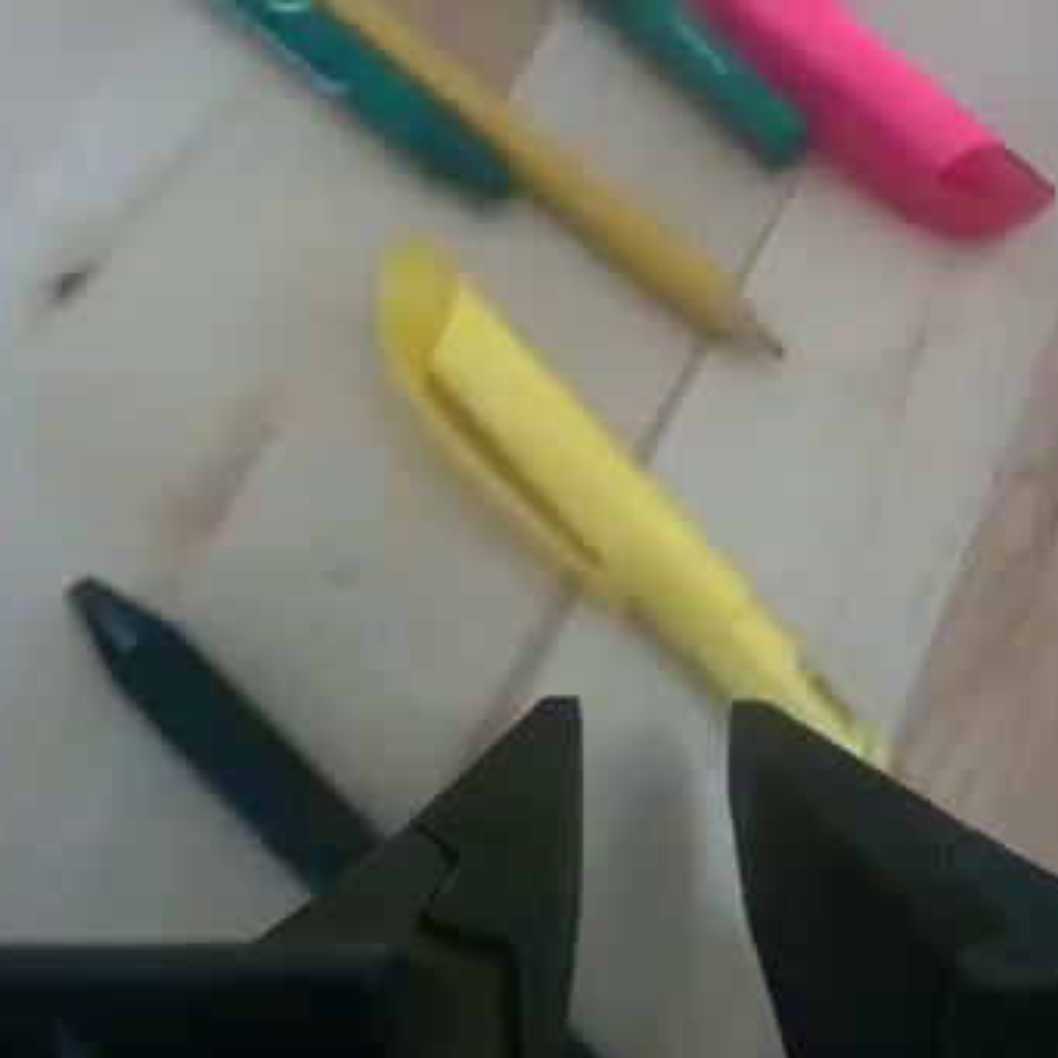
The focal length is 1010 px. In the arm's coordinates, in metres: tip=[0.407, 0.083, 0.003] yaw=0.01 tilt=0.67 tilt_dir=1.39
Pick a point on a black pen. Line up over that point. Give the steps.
Black pen: at (215, 730)
Going straight down, the gripper lands at: (632, 749)
Error right in the picture ≈ -0.049 m
Error up in the picture ≈ 0.000 m
Picture right, in the arm's axes = (cos(yaw), sin(yaw)) = (cos(0.01), sin(0.01)) = (1.000, 0.010)
Picture up, in the arm's axes = (-sin(yaw), cos(yaw)) = (-0.010, 1.000)
Move = error right * picture right + error up * picture up = -0.049 * (1.000, 0.010) + 0.000 * (-0.010, 1.000) = (-0.049, 0.000) m
Target = tip + move = (0.407, 0.083) + (-0.049, 0.000) = (0.358, 0.083) m
Length of the move = sqrt((-0.049)^2 + 0.000^2) = 0.049 m
Already lined up (within 0.02 m)? 0.049 >= 0.02, so no
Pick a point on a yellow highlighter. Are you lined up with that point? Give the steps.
Yellow highlighter: at (591, 510)
Going straight down, the gripper lands at: (632, 749)
Error right in the picture ≈ -0.007 m
Error up in the picture ≈ 0.028 m
Picture right, in the arm's axes = (cos(yaw), sin(yaw)) = (cos(0.01), sin(0.01)) = (1.000, 0.010)
Picture up, in the arm's axes = (-sin(yaw), cos(yaw)) = (-0.010, 1.000)
Move = error right * picture right + error up * picture up = -0.007 * (1.000, 0.010) + 0.028 * (-0.010, 1.000) = (-0.007, 0.028) m
Target = tip + move = (0.407, 0.083) + (-0.007, 0.028) = (0.400, 0.111) m
Length of the move = sqrt((-0.007)^2 + 0.028^2) = 0.029 m
Lined up (within 0.02 m)? 0.029 >= 0.02, so no
